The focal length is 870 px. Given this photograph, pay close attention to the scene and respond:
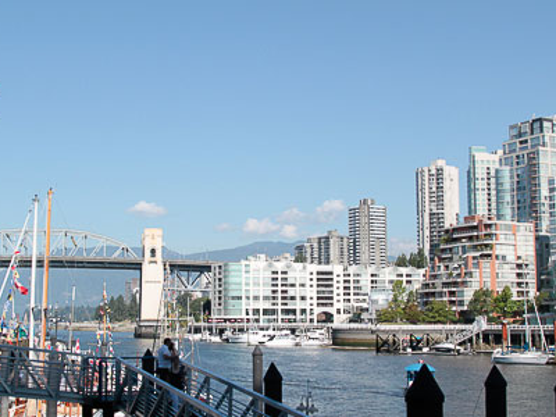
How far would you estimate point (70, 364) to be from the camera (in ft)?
75.1

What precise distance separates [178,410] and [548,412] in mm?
40759

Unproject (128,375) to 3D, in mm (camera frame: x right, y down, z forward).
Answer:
(-3599, 4037, 20768)

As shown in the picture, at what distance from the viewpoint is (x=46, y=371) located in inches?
955

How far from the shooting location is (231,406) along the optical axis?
15.5 meters

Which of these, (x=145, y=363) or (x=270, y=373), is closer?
(x=270, y=373)

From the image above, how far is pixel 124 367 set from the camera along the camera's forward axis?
21259mm

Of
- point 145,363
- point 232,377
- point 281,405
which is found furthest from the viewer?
point 232,377

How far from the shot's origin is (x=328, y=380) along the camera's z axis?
237ft

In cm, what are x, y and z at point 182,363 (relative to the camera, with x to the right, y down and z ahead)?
(-227, 369, 2061)

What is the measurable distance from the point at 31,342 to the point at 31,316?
1.78m

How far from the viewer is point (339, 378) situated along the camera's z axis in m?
74.3

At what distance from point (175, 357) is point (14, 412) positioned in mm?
21856

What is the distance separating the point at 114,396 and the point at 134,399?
1.22 m

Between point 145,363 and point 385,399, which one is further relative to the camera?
point 385,399

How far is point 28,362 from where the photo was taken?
24.1m

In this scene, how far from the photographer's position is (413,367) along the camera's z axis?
59.2 m

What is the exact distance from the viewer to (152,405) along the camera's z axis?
18643mm

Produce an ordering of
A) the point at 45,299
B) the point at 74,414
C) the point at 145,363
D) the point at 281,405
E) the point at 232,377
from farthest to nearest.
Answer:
1. the point at 232,377
2. the point at 45,299
3. the point at 74,414
4. the point at 145,363
5. the point at 281,405

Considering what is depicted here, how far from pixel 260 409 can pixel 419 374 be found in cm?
345

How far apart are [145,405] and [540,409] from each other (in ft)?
128

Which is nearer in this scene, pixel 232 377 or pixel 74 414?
pixel 74 414

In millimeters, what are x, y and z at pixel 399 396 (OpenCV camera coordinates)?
(8284, 12861, 59871)
